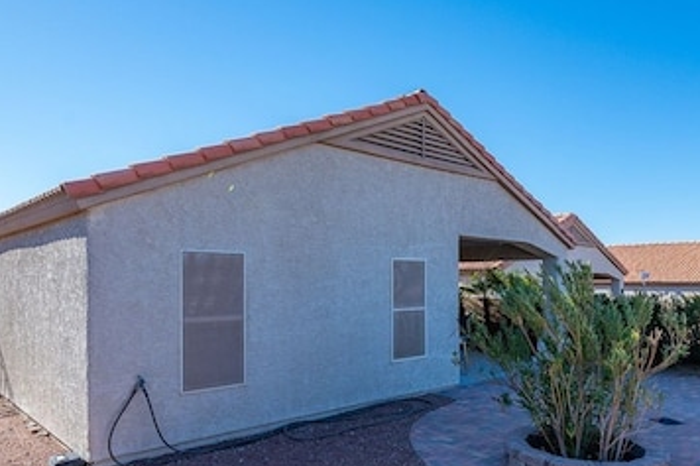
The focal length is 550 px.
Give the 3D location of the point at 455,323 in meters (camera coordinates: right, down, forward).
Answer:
(2.16, 1.86, 11.02)

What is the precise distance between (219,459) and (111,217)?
127 inches

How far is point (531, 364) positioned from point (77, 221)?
5.75 metres

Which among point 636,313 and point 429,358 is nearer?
point 636,313

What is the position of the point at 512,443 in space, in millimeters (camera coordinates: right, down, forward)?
(1974, 2554, 6395)

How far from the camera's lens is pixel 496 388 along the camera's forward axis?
11.0 metres

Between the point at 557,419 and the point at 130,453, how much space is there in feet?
16.9

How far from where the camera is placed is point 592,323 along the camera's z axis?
6023 mm

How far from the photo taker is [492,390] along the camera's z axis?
35.5 ft

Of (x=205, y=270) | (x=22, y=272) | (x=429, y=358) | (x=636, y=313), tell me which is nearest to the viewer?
(x=636, y=313)

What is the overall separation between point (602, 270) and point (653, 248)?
2126 cm

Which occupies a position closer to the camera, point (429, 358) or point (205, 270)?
point (205, 270)

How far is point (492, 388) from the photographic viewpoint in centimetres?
1099

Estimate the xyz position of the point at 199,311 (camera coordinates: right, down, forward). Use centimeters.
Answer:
(-199, 106, 735)

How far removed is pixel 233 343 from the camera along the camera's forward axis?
7620 millimetres

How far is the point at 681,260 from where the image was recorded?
3781 cm

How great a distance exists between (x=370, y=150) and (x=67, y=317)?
523 cm

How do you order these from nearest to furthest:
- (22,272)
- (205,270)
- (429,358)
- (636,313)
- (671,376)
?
1. (636,313)
2. (205,270)
3. (22,272)
4. (429,358)
5. (671,376)

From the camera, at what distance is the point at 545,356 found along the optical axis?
624cm

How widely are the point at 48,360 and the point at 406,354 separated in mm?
5776

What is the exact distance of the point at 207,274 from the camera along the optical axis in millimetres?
7461

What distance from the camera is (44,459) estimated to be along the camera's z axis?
6876 mm
